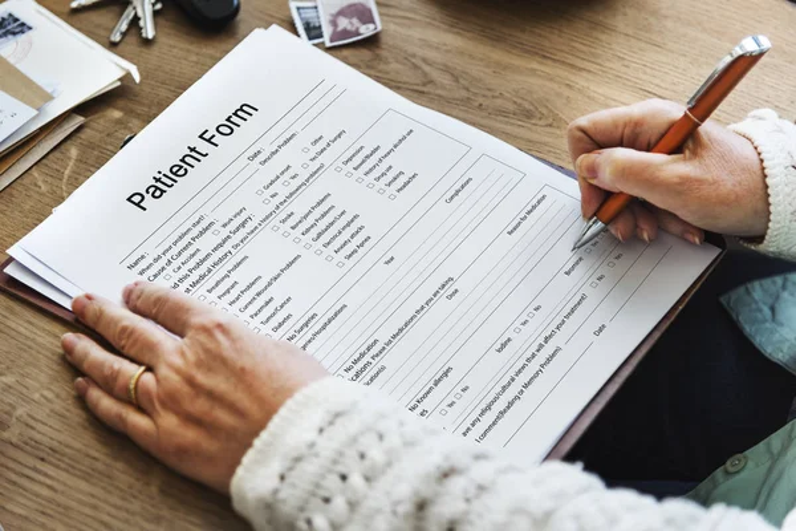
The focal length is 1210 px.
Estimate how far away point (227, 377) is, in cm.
53.7
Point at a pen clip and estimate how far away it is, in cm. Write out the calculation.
Pixel: (731, 57)
Endpoints: (687, 104), (764, 36)
Size in pixels = sqrt((764 - 687)^2 + (104 - 36)^2) = 103 px
Actual size: about 4.6 cm
Depth = focal length * actual size / size in pixels = 1210 * 4.6 / 103 = 54.0 cm
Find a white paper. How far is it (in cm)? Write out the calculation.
Pixel: (370, 246)
Endpoints: (110, 161), (646, 331)
Size in pixels = sqrt((646 - 110)^2 + (331 - 161)^2) = 562 px
Actual size: about 27.5 cm
Depth = focal length * actual size / size in pixels = 1210 * 27.5 / 562 = 59.2 cm
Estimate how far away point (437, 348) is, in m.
0.563
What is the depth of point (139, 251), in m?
0.587
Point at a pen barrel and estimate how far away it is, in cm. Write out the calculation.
Pixel: (661, 148)
Endpoints: (601, 221), (691, 117)
Size in pixels = sqrt((691 - 601)^2 + (221 - 117)^2) = 138 px
Actual size: about 6.7 cm
Depth = focal length * actual size / size in pixels = 1210 * 6.7 / 138 = 58.7 cm
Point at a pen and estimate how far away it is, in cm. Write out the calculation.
Pixel: (686, 122)
Endpoints: (572, 250), (763, 37)
Size in pixels = sqrt((763 - 572)^2 + (250 - 37)^2) = 286 px
Actual size: about 13.3 cm
Depth = focal length * actual size / size in pixels = 1210 * 13.3 / 286 = 56.3 cm
